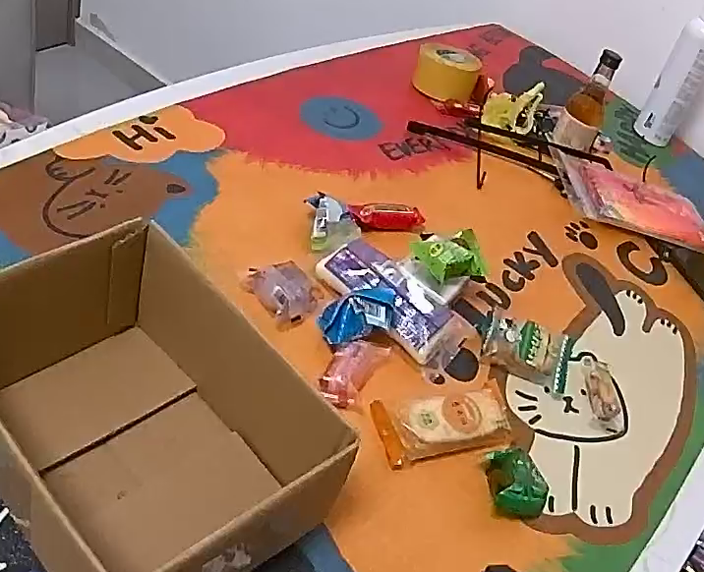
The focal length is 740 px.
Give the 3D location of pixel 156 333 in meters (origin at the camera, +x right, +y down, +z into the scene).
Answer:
(-0.136, 0.032, 0.500)

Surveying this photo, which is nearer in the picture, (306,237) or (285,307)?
(285,307)

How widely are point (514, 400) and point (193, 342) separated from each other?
26.2 centimetres

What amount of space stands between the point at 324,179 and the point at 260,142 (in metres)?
0.081

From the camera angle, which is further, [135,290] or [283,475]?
[135,290]

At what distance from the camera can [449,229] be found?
0.711 m

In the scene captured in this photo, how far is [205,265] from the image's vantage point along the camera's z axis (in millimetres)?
585

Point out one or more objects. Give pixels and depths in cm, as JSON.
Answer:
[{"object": "box", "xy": [141, 423], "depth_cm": 45.6}]

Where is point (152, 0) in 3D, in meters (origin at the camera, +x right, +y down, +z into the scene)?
(-0.533, -0.825, 1.913)

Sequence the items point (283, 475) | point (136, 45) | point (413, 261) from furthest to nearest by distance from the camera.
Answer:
point (136, 45)
point (413, 261)
point (283, 475)

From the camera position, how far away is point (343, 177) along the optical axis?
28.61 inches

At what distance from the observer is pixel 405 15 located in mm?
1386

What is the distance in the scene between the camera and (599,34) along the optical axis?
44.67 inches

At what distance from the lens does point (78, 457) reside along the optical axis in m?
0.425

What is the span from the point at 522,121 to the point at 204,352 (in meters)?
0.574

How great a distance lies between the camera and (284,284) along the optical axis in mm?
559

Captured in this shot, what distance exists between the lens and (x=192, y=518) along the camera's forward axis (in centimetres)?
41.8

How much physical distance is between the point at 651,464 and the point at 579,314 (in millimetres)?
164
